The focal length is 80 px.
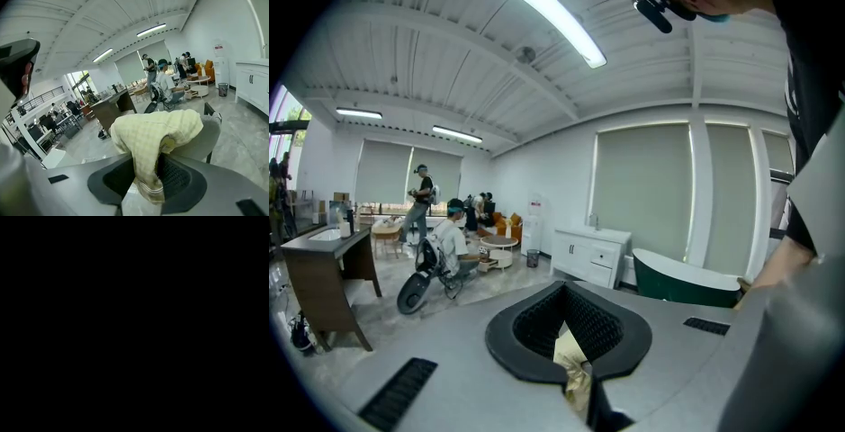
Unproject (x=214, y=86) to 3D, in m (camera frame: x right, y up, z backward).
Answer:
(2.317, 0.704, -1.677)

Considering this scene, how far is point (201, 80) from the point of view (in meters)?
1.30

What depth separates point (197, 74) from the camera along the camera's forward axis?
218.9 cm

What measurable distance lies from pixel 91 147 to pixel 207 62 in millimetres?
4188

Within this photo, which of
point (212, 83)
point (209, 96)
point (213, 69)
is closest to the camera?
point (209, 96)

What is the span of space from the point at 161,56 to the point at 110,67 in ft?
10.07

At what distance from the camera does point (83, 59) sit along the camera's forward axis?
3.54 m

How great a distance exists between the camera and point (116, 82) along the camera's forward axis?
523.4cm

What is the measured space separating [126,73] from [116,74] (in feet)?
2.15

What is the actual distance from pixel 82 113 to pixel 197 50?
6550 millimetres

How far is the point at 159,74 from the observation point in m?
1.45

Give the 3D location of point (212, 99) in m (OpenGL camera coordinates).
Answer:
(1.634, 0.211, -1.236)

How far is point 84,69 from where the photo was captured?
4239mm

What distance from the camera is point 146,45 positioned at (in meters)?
3.90

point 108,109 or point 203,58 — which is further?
point 203,58

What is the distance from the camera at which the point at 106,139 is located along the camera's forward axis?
5.643 feet

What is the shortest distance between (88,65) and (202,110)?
18.889ft

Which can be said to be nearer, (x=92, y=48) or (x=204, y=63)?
(x=204, y=63)

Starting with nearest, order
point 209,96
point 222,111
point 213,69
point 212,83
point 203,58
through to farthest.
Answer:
point 222,111 < point 209,96 < point 213,69 < point 212,83 < point 203,58

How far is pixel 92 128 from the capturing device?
9.241 ft

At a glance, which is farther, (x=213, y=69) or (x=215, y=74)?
(x=213, y=69)

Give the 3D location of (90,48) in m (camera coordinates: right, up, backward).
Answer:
(-1.916, 2.521, -2.920)

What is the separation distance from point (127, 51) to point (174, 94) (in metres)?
4.28
